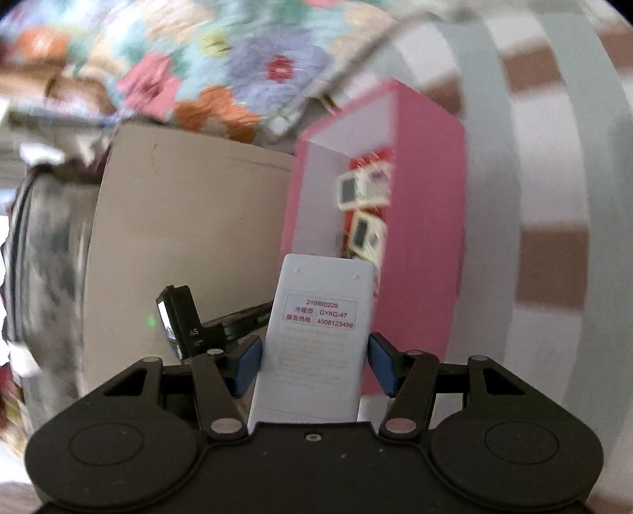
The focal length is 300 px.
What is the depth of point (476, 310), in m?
0.25
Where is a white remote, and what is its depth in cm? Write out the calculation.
Pixel: (315, 346)
Edges: (265, 339), (365, 353)
Size in pixels = √((365 − 265)² + (353 − 339)²) = 101 px
True size ≈ 4.6 cm
Distance from the camera = focal length × true size ÷ size in pixels = 300 × 4.6 ÷ 101 = 13.7 cm
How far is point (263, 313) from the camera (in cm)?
32.6
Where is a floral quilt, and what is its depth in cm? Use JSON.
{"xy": [229, 68], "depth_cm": 35.0}
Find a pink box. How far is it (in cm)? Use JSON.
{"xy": [420, 270], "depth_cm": 23.6}
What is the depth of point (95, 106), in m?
0.46
